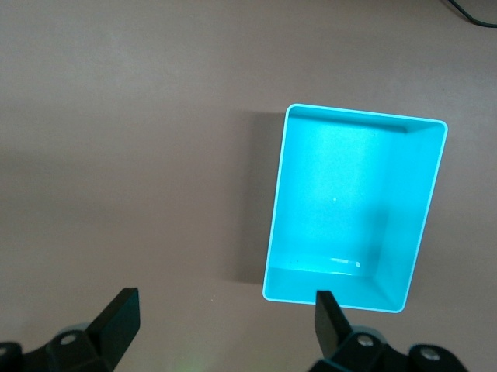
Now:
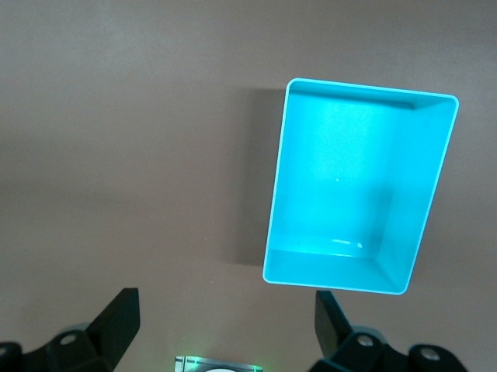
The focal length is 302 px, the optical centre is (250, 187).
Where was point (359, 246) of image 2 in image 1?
[357, 264]
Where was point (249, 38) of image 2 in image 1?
[251, 66]
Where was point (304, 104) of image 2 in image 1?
[302, 127]
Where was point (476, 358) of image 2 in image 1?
out of view
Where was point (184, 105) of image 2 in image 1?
[188, 127]
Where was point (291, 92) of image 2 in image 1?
[290, 116]
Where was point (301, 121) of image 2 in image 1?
[300, 143]
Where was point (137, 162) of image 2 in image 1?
[141, 181]
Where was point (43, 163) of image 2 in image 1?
[49, 182]
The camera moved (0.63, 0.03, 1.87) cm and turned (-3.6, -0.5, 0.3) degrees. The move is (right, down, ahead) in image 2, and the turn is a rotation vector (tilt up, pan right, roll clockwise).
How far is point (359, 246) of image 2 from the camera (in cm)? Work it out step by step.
Match in image 1: (357, 264)
Lens distortion: small
Without the rotation = (357, 264) rotated by (3.6, 0.5, -0.3) degrees = (359, 244)
Shift in y = 244 - 246 = -2 px, too small to triangulate
Estimated depth ≈ 58.1 cm
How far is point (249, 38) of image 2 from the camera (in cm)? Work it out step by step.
Match in image 1: (251, 66)
Lens distortion: small
Without the rotation = (251, 66) rotated by (3.6, 0.5, -0.3) degrees = (253, 43)
Shift in y = 43 - 38 = 5 px, too small to triangulate
Estimated depth ≈ 48.8 cm
